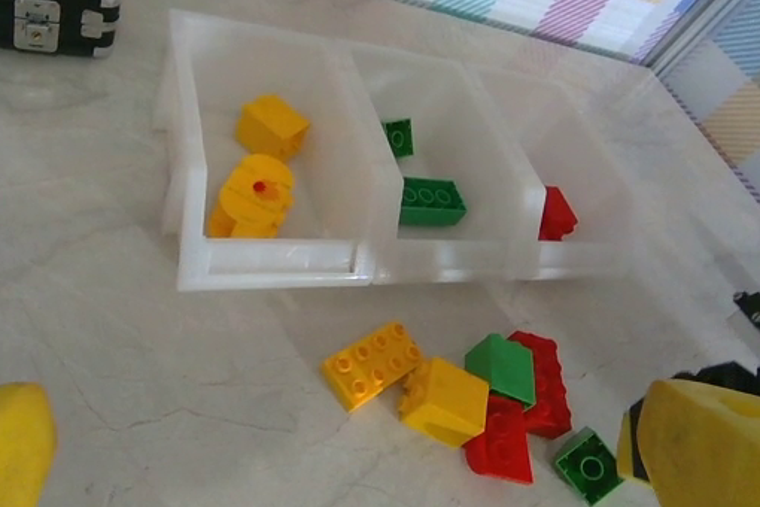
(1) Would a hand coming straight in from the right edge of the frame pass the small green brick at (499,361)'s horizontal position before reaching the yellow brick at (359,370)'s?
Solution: yes
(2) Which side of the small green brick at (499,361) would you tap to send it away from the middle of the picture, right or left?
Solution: left
